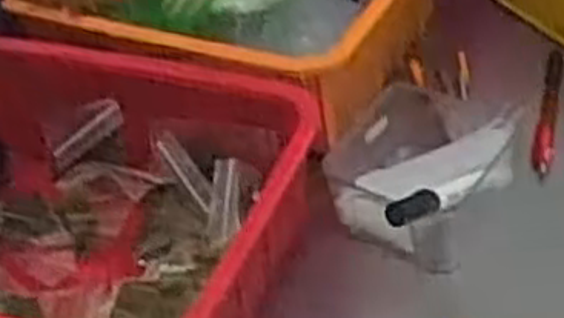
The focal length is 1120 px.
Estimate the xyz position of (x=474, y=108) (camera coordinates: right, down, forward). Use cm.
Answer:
(13.2, -3.5, 76.4)

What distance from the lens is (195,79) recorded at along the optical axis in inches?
29.91

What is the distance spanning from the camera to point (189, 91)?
76.0cm

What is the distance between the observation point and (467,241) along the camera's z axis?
733mm

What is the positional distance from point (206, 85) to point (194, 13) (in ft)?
0.34

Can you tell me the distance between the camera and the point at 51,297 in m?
0.74

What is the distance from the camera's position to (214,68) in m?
0.75

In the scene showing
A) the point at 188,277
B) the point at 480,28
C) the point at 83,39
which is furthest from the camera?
the point at 480,28

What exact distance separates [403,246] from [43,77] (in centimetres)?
27.6

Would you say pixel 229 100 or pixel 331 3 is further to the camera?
pixel 331 3

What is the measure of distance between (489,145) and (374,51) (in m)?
0.12

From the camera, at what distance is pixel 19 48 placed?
0.80 metres

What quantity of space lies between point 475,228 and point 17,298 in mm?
311

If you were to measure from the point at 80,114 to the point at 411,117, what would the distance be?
230 mm

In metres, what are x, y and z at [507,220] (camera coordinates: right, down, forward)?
(0.152, 0.041, 0.746)

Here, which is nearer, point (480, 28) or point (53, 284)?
point (53, 284)

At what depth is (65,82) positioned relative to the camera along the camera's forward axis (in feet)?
2.58

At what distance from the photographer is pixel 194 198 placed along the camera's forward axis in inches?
30.06

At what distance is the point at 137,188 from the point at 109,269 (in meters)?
0.06

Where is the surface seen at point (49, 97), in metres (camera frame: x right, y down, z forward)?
(-0.162, -0.043, 0.793)

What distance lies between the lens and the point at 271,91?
2.403ft

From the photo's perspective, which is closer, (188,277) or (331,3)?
(188,277)

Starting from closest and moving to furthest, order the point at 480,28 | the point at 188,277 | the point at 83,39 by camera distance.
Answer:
the point at 188,277 < the point at 83,39 < the point at 480,28
